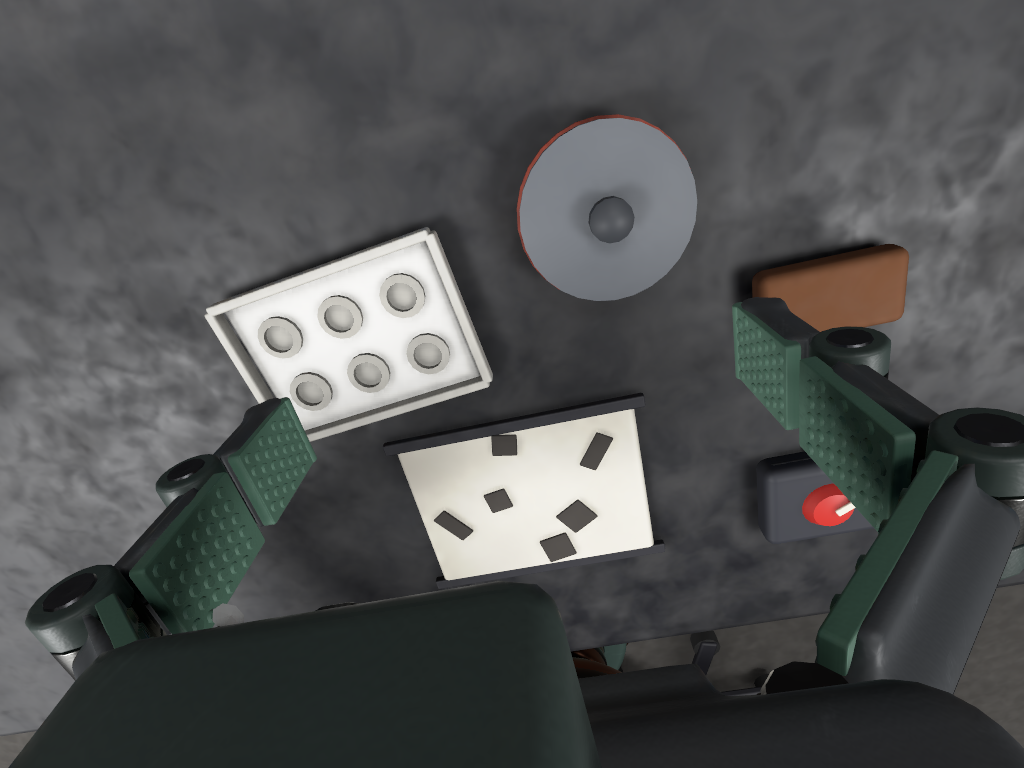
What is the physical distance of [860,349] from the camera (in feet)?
0.391

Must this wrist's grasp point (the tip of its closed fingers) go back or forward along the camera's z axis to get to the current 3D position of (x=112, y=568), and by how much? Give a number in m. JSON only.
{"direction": "back", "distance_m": 0.062}

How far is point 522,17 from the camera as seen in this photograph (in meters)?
0.360

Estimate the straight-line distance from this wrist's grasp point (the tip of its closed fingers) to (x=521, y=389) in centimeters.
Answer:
31.1

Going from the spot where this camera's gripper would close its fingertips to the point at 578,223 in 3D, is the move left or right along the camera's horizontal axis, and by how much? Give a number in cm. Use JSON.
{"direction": "right", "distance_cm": 4.7}

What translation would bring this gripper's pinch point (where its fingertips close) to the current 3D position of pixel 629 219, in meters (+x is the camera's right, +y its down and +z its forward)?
(0.079, -0.110, 0.190)

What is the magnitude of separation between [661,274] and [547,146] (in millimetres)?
122

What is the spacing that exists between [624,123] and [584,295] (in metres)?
0.118

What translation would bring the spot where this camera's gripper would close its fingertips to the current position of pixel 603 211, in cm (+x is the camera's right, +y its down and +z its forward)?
(6.1, -11.4, 18.7)

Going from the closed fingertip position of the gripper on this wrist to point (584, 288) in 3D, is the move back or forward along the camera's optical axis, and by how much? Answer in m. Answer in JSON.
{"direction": "forward", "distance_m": 0.232}

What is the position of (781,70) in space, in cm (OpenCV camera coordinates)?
(18.4, -21.4, 37.3)

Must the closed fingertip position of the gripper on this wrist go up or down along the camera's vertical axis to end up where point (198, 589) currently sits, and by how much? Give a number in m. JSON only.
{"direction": "down", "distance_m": 0.045}

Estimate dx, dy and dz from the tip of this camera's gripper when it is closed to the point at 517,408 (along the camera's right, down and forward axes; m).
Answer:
(0.006, 0.021, 0.319)

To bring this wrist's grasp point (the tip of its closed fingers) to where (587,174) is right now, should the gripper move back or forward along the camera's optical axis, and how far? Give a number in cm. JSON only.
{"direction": "forward", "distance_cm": 19.5}

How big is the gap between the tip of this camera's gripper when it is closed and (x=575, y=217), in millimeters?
242

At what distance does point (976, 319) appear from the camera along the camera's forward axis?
0.452 metres

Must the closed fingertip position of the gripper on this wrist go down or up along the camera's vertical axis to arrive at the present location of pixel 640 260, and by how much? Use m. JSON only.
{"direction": "up", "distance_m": 0.089}

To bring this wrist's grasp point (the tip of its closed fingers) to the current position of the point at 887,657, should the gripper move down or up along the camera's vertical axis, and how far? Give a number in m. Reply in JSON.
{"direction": "down", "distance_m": 0.032}

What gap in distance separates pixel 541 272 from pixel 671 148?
0.119 m

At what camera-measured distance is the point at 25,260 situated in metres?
0.434
